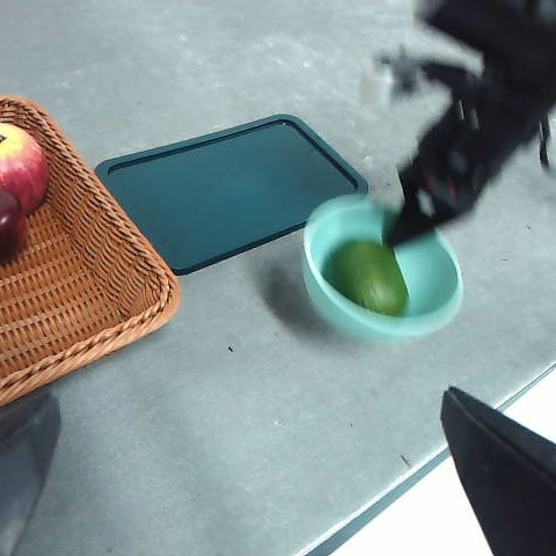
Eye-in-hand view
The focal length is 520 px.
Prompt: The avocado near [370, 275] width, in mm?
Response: Somewhere near 55 mm.

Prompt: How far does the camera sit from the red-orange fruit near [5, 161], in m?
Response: That's 0.419 m.

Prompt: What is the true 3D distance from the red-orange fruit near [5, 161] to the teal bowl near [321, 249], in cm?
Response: Best guess: 26.2 cm.

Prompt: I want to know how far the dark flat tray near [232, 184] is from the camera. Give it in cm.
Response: 55.4 cm from the camera.

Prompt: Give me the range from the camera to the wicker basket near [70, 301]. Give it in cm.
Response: 42.3 cm from the camera.

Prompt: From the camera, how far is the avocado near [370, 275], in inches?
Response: I'd say 16.1 in.

